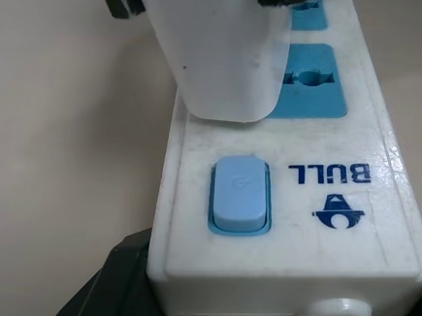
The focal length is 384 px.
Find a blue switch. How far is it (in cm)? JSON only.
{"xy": [242, 195], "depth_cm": 8.1}
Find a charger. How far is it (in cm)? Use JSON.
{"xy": [217, 45], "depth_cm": 7.2}
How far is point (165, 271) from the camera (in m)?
0.07
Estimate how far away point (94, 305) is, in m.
0.07
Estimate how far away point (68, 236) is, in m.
0.12
